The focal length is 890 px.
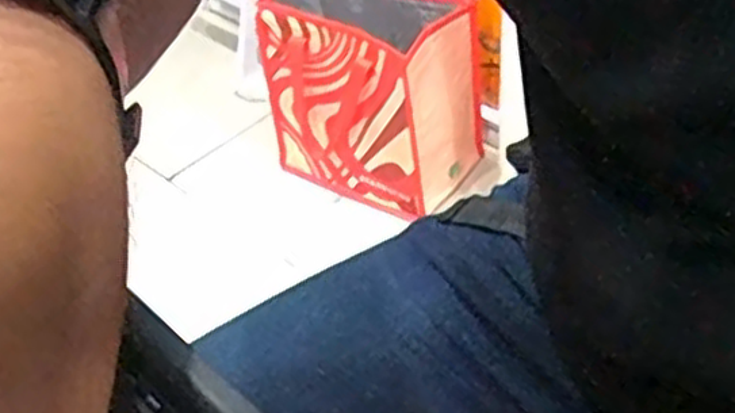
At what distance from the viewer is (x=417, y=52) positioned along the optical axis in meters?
1.188

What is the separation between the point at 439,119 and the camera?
1.288 m

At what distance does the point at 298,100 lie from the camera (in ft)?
4.457

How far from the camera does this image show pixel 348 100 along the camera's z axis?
4.251ft

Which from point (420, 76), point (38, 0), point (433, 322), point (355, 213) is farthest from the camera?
point (355, 213)

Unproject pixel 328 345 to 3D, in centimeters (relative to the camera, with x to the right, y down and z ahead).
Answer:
(-2.2, 7.9, 51.3)

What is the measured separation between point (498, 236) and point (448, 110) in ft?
2.705

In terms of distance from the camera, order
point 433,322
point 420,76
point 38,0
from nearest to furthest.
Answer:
1. point 38,0
2. point 433,322
3. point 420,76

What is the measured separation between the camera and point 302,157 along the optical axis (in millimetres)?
1410

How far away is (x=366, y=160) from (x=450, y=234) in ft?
2.758

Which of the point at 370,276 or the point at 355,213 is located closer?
the point at 370,276

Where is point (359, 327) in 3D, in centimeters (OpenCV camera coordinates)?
(-0.4, 6.9, 51.3)

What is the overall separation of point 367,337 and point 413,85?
74.4 cm

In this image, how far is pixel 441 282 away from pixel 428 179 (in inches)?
32.00

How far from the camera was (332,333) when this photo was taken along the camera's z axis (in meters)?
0.517

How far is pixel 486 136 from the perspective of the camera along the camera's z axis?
4.624ft

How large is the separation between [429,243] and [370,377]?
0.287 feet

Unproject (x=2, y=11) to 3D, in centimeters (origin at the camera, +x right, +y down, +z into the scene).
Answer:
(-6.5, -3.5, 16.0)

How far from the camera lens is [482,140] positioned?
1.401 metres

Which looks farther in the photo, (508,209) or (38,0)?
(508,209)

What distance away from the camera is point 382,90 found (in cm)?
122.8

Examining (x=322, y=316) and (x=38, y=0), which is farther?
(x=322, y=316)

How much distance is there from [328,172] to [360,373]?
932 millimetres
